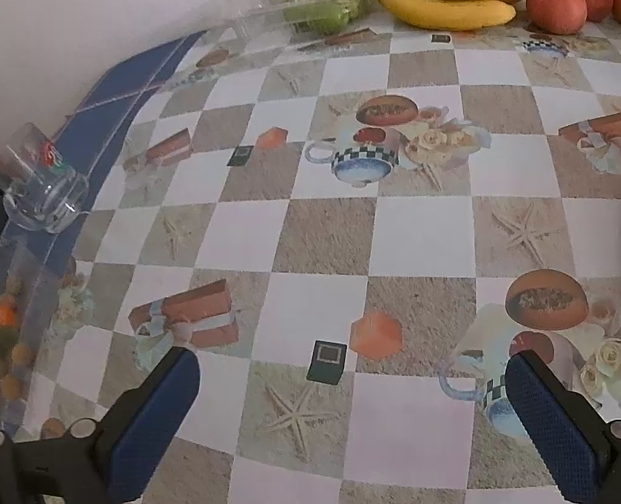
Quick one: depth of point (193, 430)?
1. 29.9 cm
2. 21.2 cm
2
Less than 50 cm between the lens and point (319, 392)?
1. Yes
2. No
1
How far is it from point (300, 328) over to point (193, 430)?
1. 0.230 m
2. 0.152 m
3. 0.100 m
3
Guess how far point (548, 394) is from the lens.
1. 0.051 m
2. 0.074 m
2
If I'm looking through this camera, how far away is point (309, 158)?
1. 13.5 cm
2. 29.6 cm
2
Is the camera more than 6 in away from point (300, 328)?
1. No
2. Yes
2
